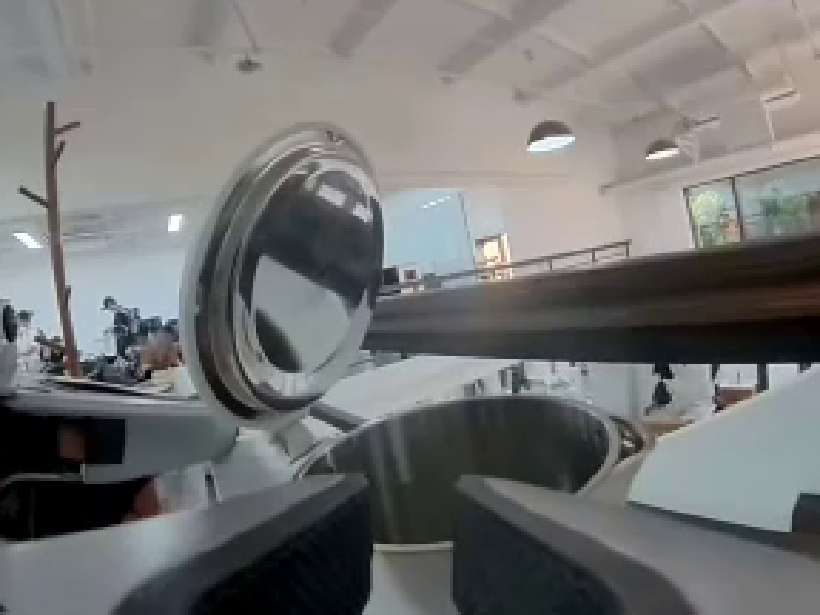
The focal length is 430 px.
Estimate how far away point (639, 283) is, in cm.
28.6
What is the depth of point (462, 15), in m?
4.160
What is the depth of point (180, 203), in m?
3.786
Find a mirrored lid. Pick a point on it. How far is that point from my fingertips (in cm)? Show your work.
Where the fingertips would meet: at (390, 474), depth ≈ 10.7 cm
Mirrored lid: at (288, 274), depth ≈ 15.7 cm
Forward = object depth − fingertip depth = 15.7 − 10.7 = 5.0 cm
Right of the fingertips ≈ -4.1 cm
Down from the fingertips ≈ -5.2 cm
Distance = √(forward² + right² + down²) = √(5.0² + (-4.1)² + (-5.2)²) = 8.3 cm
